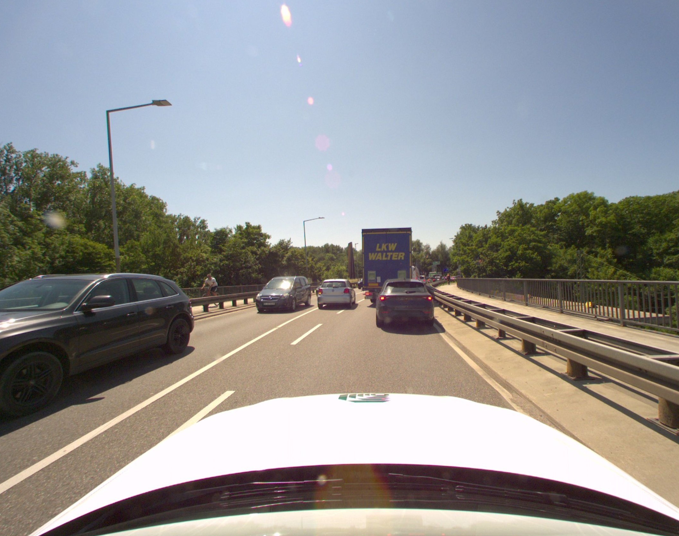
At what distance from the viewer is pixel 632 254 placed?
56.5 m

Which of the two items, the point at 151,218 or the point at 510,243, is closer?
the point at 510,243

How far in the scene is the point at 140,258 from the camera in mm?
44060

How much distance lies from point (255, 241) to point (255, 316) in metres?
33.0

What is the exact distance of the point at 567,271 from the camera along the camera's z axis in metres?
45.1

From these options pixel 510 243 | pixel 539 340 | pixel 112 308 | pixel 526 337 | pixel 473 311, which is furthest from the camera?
pixel 510 243

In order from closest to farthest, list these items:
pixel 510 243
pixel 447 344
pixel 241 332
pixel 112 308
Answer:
pixel 112 308 → pixel 447 344 → pixel 241 332 → pixel 510 243

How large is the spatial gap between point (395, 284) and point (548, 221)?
6637cm

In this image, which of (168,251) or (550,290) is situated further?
(168,251)

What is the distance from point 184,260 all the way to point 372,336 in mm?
44200

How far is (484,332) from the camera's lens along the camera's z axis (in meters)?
7.00

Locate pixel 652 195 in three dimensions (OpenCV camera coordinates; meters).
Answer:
(57.14, -13.15, 53.42)

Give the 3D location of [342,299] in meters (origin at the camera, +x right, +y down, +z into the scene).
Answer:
(0.18, 1.51, 14.75)

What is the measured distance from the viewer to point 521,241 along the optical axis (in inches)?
2039

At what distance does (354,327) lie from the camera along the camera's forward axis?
913 centimetres

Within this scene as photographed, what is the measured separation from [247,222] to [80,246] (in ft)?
69.3

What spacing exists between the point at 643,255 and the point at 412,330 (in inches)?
2659

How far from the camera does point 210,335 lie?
8.41 meters

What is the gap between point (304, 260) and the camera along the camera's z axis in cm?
4025

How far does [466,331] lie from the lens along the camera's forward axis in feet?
24.6

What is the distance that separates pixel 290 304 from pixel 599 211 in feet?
203

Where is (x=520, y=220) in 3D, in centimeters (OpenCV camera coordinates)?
(3699, -942, 6122)

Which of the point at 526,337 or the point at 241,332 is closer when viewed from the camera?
the point at 526,337
